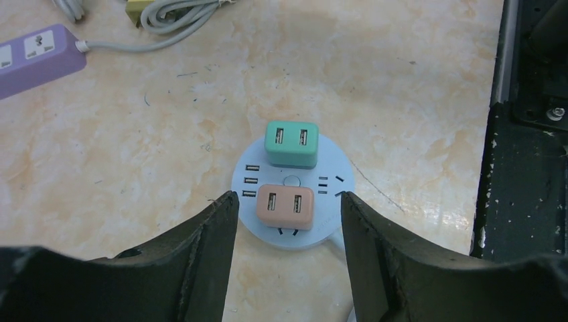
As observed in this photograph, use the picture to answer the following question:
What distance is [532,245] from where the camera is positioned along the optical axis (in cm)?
24.7

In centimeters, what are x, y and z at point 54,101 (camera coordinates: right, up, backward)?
(-27.9, 7.1, -34.1)

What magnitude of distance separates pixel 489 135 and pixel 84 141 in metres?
0.432

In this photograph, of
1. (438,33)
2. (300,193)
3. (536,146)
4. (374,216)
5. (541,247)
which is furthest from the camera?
(438,33)

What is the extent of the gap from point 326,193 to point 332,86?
5.28 inches

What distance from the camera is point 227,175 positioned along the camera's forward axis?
0.958 ft

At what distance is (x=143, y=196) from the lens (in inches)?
11.42

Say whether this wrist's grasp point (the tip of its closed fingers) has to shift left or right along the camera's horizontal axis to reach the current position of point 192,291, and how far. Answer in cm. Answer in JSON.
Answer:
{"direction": "left", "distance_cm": 2.6}

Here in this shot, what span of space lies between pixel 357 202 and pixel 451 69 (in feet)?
0.905

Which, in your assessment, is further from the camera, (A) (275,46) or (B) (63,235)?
(A) (275,46)

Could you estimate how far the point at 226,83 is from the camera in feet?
1.094

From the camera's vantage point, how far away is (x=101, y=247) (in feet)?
0.899

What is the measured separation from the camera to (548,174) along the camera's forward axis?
0.877 feet

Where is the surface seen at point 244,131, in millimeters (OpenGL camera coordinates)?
(-47, 32, -309)

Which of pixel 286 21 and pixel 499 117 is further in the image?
pixel 286 21

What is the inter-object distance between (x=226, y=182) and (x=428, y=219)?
0.195 meters

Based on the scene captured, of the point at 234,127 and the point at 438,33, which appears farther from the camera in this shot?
the point at 438,33

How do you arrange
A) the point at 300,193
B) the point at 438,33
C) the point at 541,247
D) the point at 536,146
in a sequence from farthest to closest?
the point at 438,33
the point at 536,146
the point at 541,247
the point at 300,193

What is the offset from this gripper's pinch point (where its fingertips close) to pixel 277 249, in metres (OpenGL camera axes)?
(-0.010, -0.061, -0.113)

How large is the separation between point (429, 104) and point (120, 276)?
325 mm

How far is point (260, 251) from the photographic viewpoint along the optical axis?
0.862 ft

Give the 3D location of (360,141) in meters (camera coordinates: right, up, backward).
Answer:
(0.074, 0.020, -0.296)

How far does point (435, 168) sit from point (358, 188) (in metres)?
0.078

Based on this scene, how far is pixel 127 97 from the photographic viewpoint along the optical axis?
0.336 m

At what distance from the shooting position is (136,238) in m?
0.275

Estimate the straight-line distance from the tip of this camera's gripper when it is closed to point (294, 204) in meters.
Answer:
0.055

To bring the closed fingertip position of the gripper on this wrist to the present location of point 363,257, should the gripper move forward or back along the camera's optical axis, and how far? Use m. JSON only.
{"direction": "back", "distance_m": 0.046}
